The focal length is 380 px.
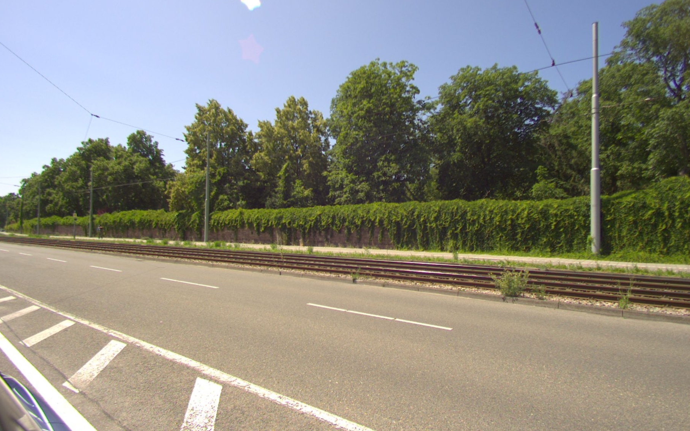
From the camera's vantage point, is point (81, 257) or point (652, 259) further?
point (81, 257)

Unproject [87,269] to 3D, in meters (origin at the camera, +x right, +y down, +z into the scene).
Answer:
(-9.34, 1.90, 13.51)

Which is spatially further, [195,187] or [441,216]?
[195,187]

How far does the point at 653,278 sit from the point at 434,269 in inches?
253

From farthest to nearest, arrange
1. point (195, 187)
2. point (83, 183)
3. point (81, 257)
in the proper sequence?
point (83, 183) → point (195, 187) → point (81, 257)

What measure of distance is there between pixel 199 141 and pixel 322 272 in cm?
3638

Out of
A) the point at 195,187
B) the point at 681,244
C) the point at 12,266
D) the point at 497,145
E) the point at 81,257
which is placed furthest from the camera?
the point at 195,187

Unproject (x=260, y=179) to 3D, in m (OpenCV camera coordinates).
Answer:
(-9.02, -3.70, 40.16)

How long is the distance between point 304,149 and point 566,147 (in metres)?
25.6

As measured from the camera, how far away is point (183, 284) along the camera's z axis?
9.89 m

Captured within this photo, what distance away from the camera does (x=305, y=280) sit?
10932 millimetres

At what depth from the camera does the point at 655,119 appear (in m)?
21.6

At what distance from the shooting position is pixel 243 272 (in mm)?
13045

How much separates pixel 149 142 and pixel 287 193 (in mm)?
45666

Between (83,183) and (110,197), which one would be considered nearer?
(110,197)

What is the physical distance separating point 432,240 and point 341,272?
35.7 ft

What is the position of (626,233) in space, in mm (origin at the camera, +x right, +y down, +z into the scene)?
(12167, 784, 16612)

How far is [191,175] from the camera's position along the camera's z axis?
129 feet

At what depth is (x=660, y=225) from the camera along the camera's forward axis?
15957 millimetres

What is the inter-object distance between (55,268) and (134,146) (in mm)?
58554

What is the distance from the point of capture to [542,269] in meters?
13.9

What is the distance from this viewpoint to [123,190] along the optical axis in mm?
57567

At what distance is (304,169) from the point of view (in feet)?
126
